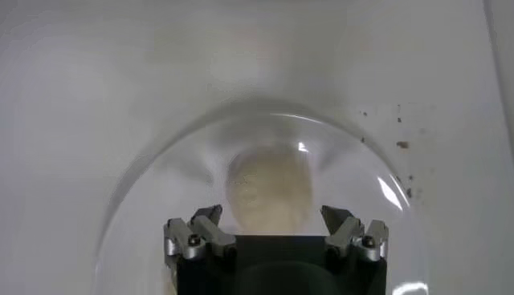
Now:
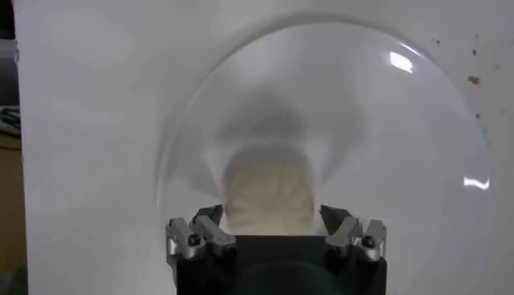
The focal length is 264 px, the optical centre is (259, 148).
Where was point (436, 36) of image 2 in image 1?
[362, 109]
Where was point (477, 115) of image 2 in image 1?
[410, 177]
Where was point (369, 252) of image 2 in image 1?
on the gripper
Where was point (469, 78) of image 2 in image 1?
[398, 143]
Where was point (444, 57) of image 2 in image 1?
[372, 126]
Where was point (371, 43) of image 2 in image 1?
[301, 121]
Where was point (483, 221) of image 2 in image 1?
[429, 280]
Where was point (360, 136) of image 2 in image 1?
[299, 208]
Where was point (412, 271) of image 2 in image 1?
out of view
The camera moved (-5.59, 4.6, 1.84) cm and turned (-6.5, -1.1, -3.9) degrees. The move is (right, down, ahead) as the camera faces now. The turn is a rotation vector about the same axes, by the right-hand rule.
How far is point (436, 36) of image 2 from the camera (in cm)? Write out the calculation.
Same point in image 1: (362, 109)
Lens distortion: small
With the camera's turn undone = (362, 109) rotated by (6.5, 1.1, 3.9) degrees = (374, 85)
Disparity in x = 374 - 436 = -62 px
Pixels from centre = 374 - 259 = 115 px
Depth = (focal length × move right - pixels from centre × move ahead) / disparity = (264 × (-5.59) - 115 × 1.84) / (-62) = (-1475.76 - 211.6) / (-62) = -1687.36 / (-62) = 27.2 cm
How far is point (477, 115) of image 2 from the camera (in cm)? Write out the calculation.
Same point in image 1: (410, 177)
Lens distortion: small
With the camera's turn undone = (410, 177) rotated by (6.5, 1.1, 3.9) degrees = (414, 157)
Disparity in x = 414 - 477 = -63 px
Pixels from centre = 414 - 259 = 155 px
Depth = (focal length × move right - pixels from centre × move ahead) / disparity = (264 × (-5.59) - 155 × 1.84) / (-63) = (-1475.76 - 285.2) / (-63) = -1760.96 / (-63) = 28.0 cm
